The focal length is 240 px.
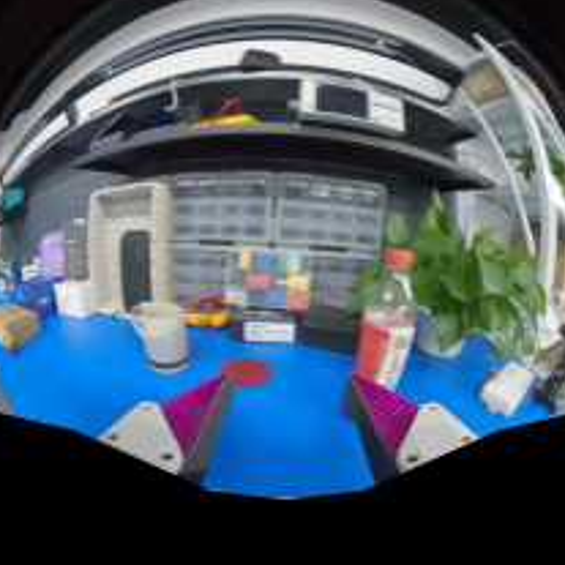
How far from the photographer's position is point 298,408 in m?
0.312

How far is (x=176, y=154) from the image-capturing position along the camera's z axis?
0.541 m

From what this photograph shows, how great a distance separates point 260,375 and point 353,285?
14.06 inches

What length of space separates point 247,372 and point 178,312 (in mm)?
156

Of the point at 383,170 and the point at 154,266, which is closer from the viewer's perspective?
the point at 154,266

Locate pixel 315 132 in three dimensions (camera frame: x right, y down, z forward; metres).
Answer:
(0.062, -0.294, 0.398)

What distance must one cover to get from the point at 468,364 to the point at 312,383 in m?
0.363

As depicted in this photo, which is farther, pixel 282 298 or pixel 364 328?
pixel 282 298

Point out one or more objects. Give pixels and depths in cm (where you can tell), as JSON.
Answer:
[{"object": "white toaster-like box", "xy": [75, 301]}, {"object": "clear plastic bottle", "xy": [388, 317]}, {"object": "white cup", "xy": [162, 334], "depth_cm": 34.3}, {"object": "green leafy plant", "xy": [476, 274], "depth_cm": 25.2}, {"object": "blue table", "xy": [287, 410], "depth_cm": 30.7}]

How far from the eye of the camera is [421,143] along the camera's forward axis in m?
0.660

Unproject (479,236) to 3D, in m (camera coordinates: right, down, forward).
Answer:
(0.380, -0.090, 0.335)

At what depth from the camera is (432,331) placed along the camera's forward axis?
0.452m

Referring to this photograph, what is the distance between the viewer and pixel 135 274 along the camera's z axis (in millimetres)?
521

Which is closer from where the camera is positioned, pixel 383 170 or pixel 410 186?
pixel 383 170

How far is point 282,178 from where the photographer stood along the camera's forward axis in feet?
1.792

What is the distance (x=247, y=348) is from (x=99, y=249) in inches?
20.83

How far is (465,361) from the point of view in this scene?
0.395 metres

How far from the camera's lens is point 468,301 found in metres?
0.298
